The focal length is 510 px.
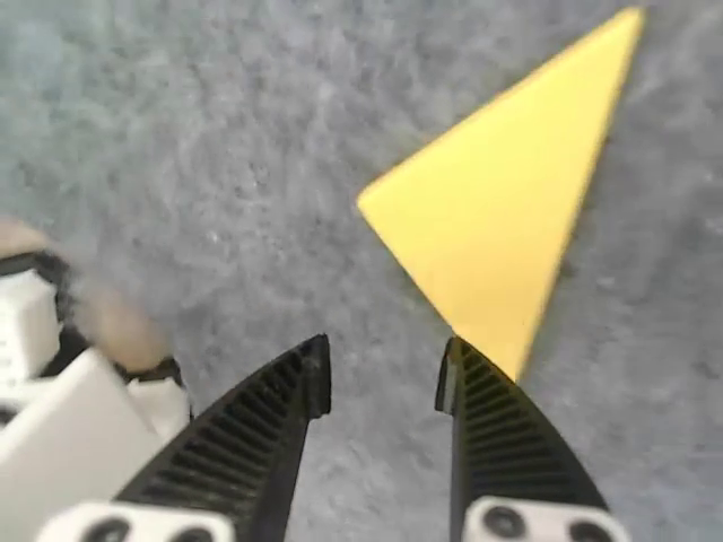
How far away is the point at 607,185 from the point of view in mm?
122

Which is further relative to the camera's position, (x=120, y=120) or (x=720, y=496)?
(x=720, y=496)

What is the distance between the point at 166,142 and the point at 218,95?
2.0 cm

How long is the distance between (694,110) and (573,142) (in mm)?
25

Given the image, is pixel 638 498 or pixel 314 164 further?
pixel 638 498

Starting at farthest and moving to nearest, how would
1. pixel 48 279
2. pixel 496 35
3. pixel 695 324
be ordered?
pixel 48 279, pixel 695 324, pixel 496 35

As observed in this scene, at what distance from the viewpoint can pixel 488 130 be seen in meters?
0.12

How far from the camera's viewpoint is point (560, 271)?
0.14 m

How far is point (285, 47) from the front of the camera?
119 millimetres

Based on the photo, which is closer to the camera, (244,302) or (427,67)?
(427,67)

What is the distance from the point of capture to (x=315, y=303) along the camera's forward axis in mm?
152

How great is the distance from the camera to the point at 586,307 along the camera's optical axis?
139mm

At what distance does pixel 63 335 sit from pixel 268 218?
93mm

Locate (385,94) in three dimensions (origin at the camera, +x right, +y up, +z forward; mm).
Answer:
(7, 40, 120)

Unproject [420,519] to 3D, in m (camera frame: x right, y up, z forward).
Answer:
(0.024, -0.095, 0.193)

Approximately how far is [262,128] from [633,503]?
168 mm

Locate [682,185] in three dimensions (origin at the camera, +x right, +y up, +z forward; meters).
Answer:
(0.076, 0.019, 0.120)

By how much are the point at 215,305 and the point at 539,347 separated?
0.10 m

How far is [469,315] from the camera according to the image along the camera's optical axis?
14.5 centimetres

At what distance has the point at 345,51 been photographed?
11.7cm

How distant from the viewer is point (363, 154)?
12.8cm

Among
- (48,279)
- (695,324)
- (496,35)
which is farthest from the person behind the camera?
(48,279)

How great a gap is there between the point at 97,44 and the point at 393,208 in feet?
0.27
